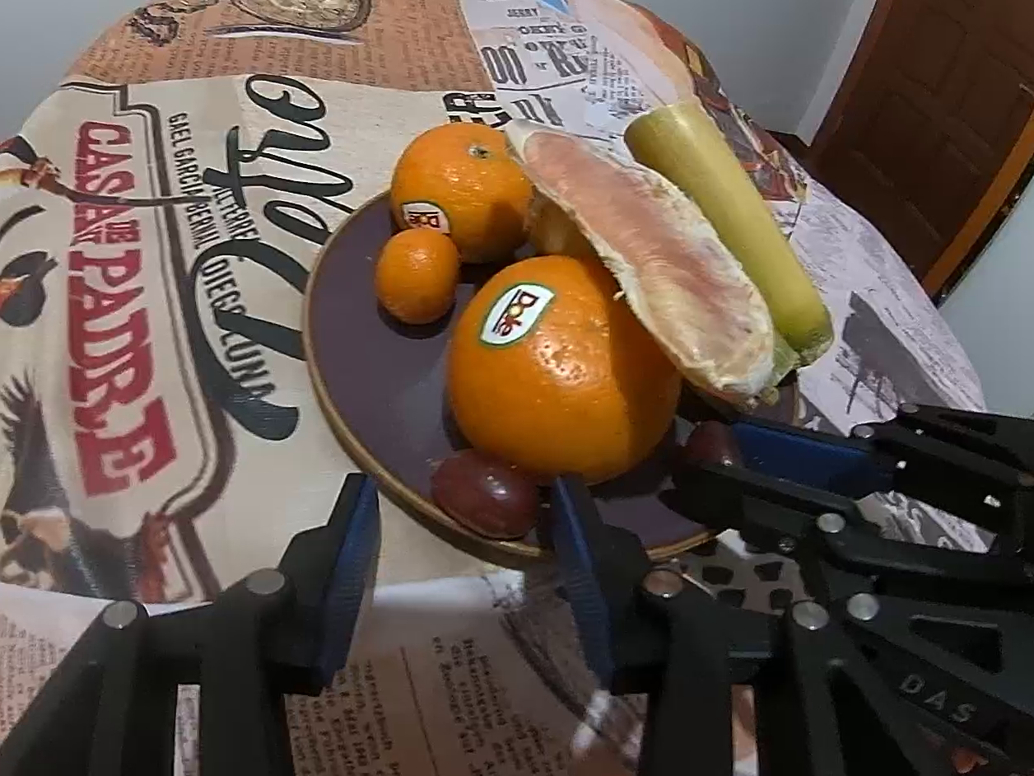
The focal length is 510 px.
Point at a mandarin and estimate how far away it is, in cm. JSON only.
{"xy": [419, 277], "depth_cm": 16.8}
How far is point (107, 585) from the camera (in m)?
0.113
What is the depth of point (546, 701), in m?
0.115
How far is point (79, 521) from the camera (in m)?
0.118
